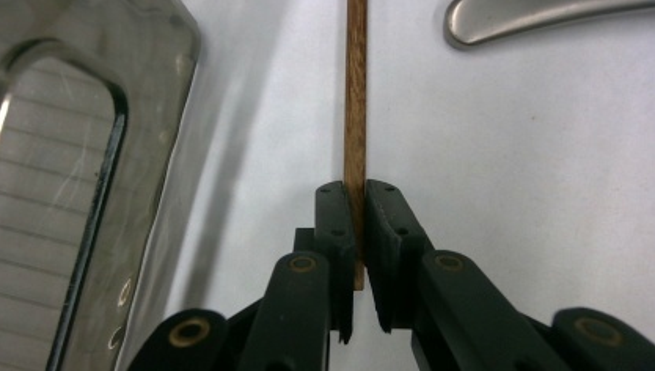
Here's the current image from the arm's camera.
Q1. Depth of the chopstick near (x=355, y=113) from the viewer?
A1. It's roughly 4.4in from the lens.

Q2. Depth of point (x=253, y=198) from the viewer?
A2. It's roughly 4.4in from the lens.

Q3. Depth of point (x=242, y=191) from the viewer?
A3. It's roughly 4.4in from the lens.

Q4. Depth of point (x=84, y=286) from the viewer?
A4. It's roughly 3.2in from the lens.

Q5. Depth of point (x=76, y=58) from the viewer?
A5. It's roughly 2.4in from the lens.

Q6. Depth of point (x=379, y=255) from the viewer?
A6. It's roughly 3.1in from the lens.

